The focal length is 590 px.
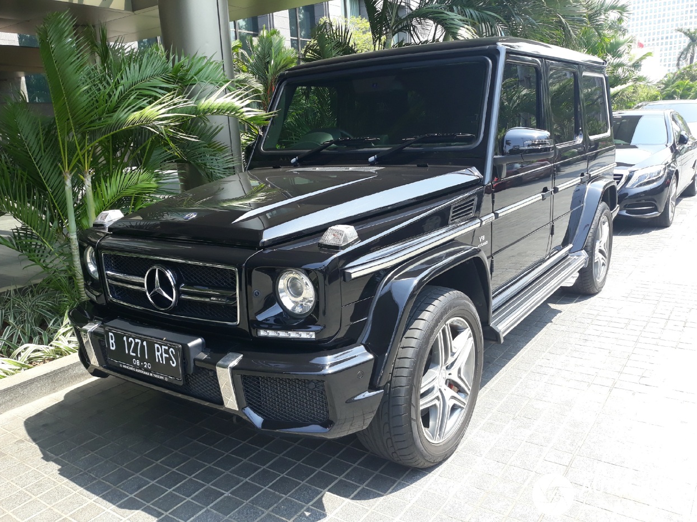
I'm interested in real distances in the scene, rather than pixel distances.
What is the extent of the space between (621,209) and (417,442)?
22.5ft

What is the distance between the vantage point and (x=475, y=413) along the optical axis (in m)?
3.48

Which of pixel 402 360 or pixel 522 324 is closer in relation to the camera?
pixel 402 360

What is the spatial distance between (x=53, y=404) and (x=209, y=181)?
101 inches

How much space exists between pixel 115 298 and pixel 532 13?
8038 mm

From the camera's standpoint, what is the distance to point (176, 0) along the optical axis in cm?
564

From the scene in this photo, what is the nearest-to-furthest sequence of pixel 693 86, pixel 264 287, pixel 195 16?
pixel 264 287 → pixel 195 16 → pixel 693 86

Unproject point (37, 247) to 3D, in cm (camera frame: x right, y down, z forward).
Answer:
(-241, -10, 459)

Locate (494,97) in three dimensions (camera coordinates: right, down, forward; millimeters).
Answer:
(828, -932, 3373)

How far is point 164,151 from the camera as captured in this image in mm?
5066

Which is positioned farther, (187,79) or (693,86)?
(693,86)

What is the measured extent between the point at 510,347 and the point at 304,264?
2.63 meters

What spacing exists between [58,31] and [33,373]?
91.1 inches

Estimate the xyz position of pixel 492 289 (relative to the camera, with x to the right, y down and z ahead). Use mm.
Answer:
(871, 171, 3577)

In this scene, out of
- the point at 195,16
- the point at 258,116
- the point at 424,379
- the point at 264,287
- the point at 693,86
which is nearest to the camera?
the point at 264,287

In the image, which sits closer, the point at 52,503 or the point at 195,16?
the point at 52,503

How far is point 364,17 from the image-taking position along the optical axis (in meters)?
27.6

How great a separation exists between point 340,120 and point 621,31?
20.9m

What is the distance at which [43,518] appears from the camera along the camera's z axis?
2656mm

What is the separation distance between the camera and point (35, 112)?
456 cm

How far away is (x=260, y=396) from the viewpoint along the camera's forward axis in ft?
7.93

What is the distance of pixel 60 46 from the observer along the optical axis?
13.1 ft

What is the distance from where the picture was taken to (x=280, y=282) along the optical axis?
7.74ft
